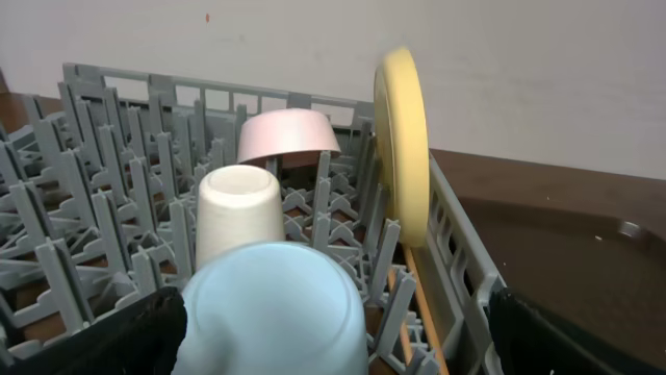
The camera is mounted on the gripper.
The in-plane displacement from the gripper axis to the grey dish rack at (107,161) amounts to 22.8 cm to the left and 5.2 cm down.
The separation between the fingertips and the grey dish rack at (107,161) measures 33.6 cm.
